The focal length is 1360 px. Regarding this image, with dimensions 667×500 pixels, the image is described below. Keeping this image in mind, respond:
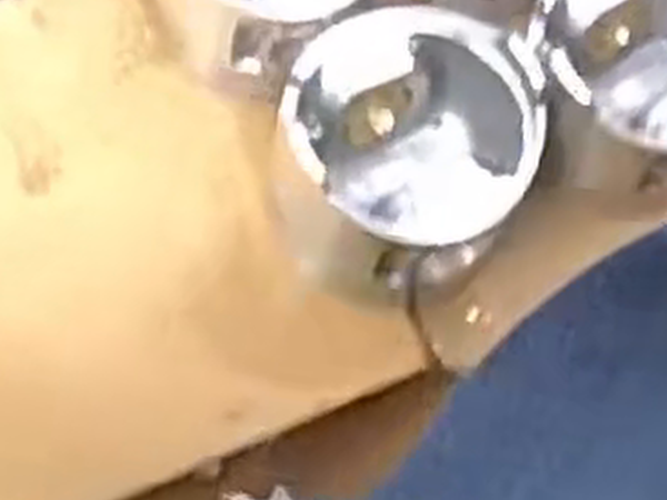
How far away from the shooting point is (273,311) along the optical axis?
0.63m

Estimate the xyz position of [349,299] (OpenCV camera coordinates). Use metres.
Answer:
(0.007, 0.023, 0.639)

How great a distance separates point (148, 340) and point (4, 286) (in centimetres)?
7.3

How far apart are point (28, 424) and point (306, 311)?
137 mm

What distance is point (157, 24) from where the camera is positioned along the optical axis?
677 millimetres

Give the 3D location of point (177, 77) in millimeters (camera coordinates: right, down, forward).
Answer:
(-78, -86, 673)

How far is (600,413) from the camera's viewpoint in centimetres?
36.5

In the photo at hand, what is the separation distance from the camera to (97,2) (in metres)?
0.68

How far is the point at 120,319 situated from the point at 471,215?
0.17 m

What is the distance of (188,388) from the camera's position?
606 millimetres

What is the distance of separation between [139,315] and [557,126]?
20.6 centimetres

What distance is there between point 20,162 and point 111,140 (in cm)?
4.5

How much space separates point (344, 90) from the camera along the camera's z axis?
2.010 feet

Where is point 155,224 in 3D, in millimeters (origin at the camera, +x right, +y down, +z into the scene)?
(-85, -12, 644)

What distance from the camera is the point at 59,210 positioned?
25.31 inches

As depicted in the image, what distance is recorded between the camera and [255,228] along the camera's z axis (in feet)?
2.12

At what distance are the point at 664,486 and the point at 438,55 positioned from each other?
0.33 meters

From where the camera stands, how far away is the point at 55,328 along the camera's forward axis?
24.24 inches
